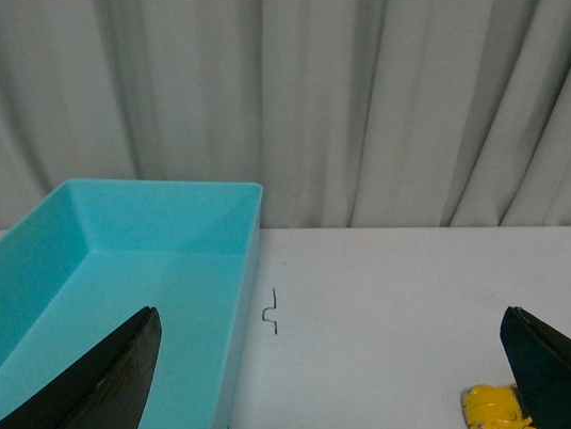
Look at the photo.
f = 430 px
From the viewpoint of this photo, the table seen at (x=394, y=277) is 53.0 cm away.
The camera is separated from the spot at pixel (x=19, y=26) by 45.9 cm.
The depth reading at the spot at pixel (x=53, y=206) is 47.9 cm.
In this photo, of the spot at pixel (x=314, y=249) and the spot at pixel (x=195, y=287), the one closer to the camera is the spot at pixel (x=195, y=287).
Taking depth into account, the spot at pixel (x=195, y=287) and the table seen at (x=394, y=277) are 24.4 cm apart.
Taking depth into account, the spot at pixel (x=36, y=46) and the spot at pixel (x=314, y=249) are 40.6 cm apart.
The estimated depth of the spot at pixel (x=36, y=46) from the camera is 47.1 cm.
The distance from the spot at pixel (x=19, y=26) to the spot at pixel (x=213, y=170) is 26.2 cm.
